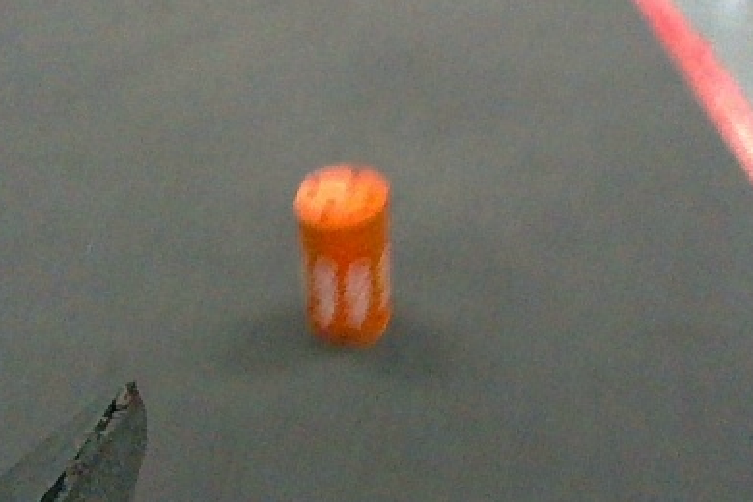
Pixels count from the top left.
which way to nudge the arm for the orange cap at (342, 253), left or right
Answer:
It's left for the orange cap at (342, 253).
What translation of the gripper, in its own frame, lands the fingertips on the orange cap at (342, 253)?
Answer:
Move the gripper 34 mm left, 134 mm down and 225 mm forward.
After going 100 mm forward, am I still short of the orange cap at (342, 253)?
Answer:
yes
